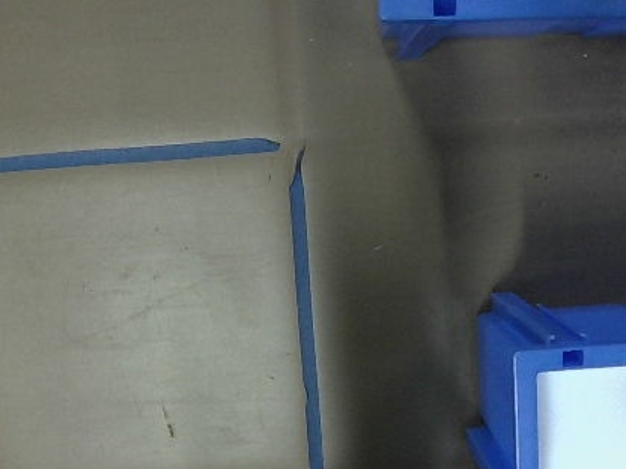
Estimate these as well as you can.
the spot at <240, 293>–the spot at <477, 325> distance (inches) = 6.4
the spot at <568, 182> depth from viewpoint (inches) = 18.1
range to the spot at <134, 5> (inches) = 17.9
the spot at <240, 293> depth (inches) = 18.7
